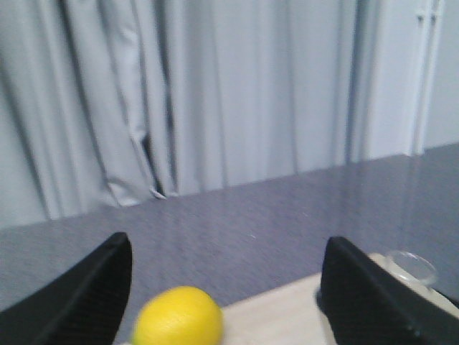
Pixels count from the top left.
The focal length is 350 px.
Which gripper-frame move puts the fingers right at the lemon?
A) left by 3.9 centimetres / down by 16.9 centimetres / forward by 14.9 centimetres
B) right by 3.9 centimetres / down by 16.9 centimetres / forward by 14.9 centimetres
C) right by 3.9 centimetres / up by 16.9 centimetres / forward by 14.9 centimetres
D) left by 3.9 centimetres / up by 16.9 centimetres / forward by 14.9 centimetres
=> A)
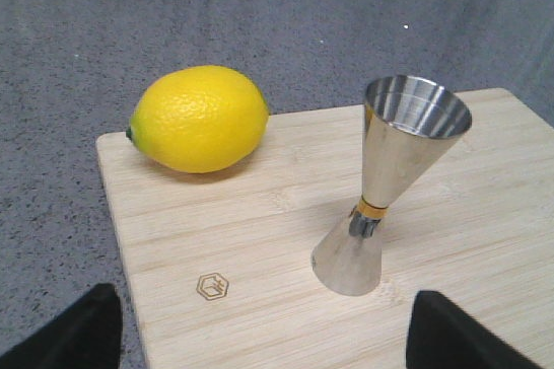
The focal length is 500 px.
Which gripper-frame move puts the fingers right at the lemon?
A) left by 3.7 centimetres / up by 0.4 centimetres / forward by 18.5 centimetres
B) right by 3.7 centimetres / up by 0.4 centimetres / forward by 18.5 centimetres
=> A)
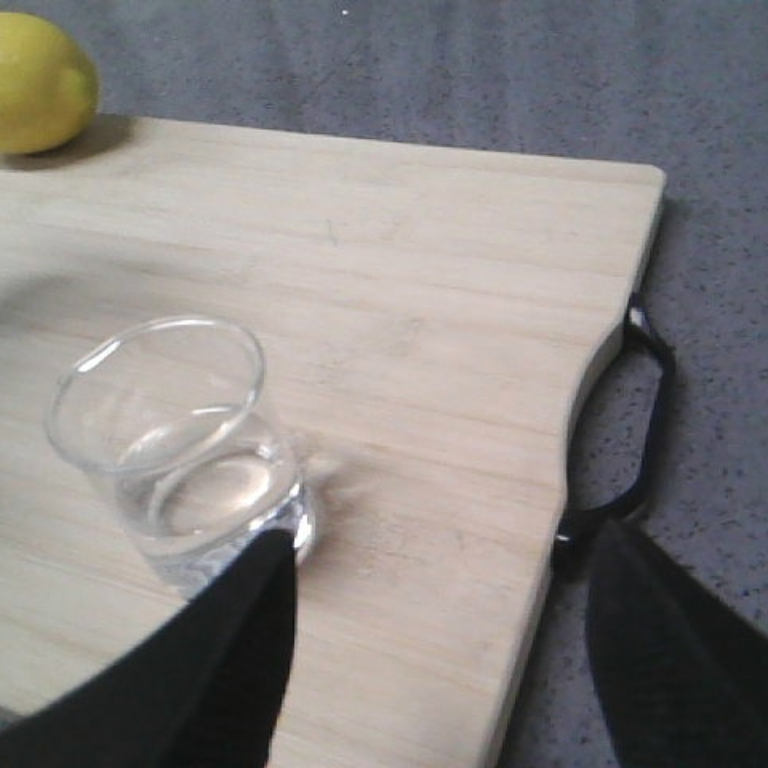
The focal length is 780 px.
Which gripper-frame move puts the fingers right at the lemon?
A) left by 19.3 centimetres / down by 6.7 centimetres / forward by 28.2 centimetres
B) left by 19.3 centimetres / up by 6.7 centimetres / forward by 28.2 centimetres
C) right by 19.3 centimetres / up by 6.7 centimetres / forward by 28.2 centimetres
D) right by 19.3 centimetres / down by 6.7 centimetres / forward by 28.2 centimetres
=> B)
